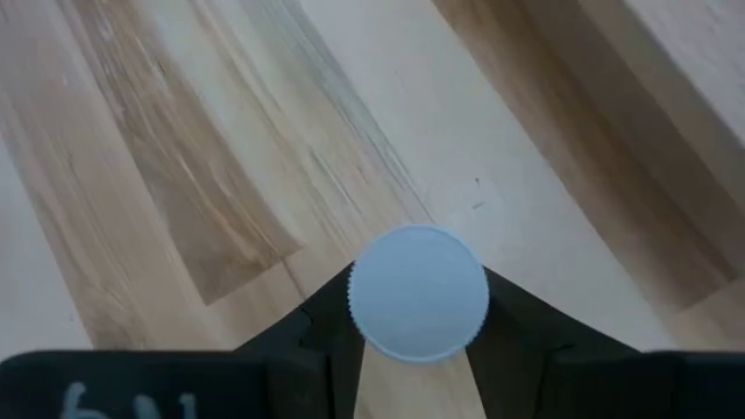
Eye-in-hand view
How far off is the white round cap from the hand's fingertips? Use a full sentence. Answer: The distance from the fingertips to the white round cap is 4.0 centimetres.
